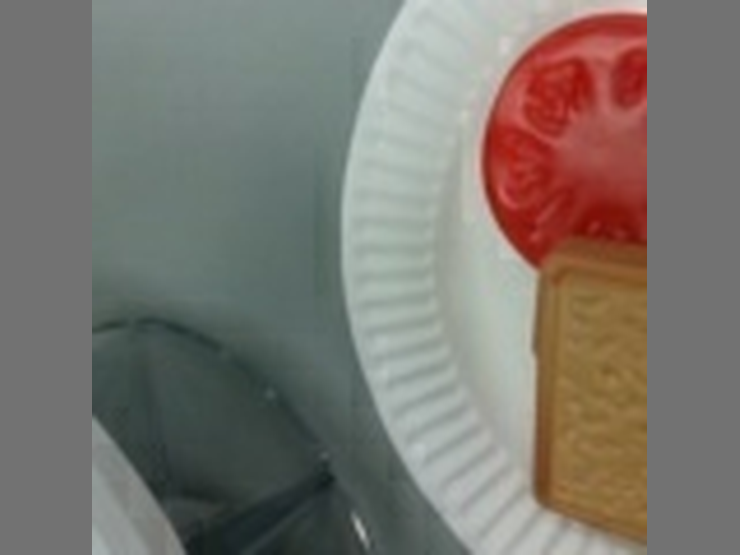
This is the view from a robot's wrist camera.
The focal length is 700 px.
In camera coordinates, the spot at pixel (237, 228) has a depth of 27.9 centimetres.
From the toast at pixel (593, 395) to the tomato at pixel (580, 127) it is 6.4 centimetres.
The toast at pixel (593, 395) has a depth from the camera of 17.1 centimetres.
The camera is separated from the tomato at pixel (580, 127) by 16.6 centimetres.
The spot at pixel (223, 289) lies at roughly 29.0 centimetres from the camera.
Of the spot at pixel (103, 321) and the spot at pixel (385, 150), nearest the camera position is the spot at pixel (385, 150).
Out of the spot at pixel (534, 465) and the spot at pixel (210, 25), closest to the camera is the spot at pixel (534, 465).
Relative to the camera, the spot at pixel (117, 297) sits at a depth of 33.0 centimetres.
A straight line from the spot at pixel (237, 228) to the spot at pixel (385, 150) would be 9.1 centimetres long.
